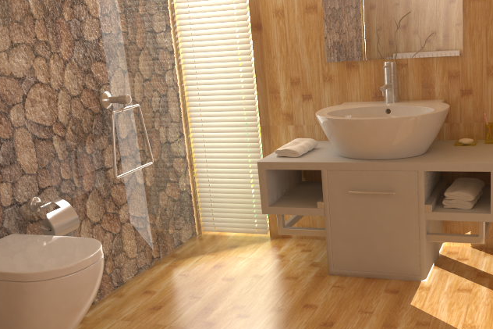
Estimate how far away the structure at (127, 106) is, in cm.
329.3
